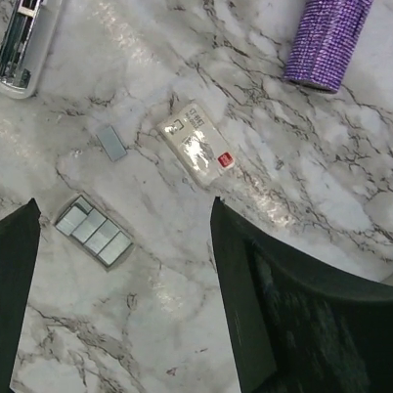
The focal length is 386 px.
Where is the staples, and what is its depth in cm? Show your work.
Location: (110, 141)
Edge pixels: (101, 127), (120, 158)
Apparent span = sqrt((120 - 101)**2 + (158 - 127)**2) = 36 px
Real span ~ 2.6 cm
Distance = focal length * real span / apparent span = 386 * 2.6 / 36 = 27.9 cm
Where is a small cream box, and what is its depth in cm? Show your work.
Location: (195, 141)
Edge pixels: (174, 113), (220, 176)
Apparent span = sqrt((220 - 174)**2 + (176 - 113)**2) = 78 px
Real span ~ 5.4 cm
Distance = focal length * real span / apparent span = 386 * 5.4 / 78 = 26.7 cm
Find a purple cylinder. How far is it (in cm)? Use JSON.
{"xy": [338, 3], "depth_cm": 23.1}
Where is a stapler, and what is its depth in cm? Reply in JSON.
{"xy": [31, 12], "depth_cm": 23.7}
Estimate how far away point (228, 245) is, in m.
0.116
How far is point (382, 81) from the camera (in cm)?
27.2
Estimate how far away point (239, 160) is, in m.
0.279
